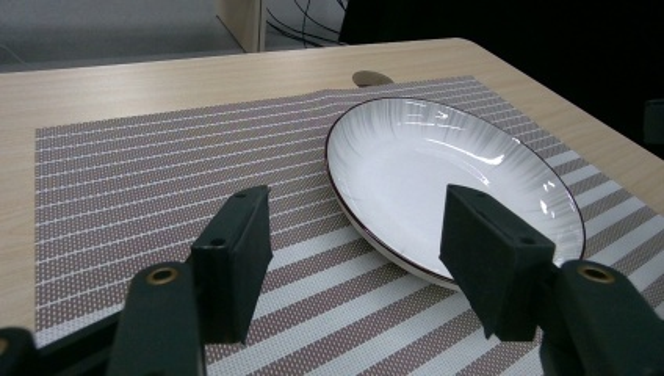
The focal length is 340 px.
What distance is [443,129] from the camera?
0.297 meters

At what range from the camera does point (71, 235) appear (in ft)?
0.609

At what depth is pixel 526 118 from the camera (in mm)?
383

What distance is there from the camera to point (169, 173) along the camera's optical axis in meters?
0.229

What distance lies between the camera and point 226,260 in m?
0.069

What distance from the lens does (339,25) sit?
6.535 feet

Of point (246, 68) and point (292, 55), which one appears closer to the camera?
point (246, 68)

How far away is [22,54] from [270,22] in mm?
1126

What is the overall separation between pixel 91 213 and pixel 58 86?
0.142m

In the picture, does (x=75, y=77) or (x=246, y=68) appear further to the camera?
(x=246, y=68)

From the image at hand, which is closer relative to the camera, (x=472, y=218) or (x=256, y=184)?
(x=472, y=218)

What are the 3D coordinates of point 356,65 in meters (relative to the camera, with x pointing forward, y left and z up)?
(0.392, -0.030, 0.142)

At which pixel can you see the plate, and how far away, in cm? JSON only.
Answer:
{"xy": [439, 165], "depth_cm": 28.3}

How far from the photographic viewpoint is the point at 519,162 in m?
0.274

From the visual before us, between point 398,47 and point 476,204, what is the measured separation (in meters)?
0.411

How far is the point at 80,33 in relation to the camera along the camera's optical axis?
1.559 m

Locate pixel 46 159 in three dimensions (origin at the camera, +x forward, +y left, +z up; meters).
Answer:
(0.217, 0.184, 0.018)

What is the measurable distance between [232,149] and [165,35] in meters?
1.790
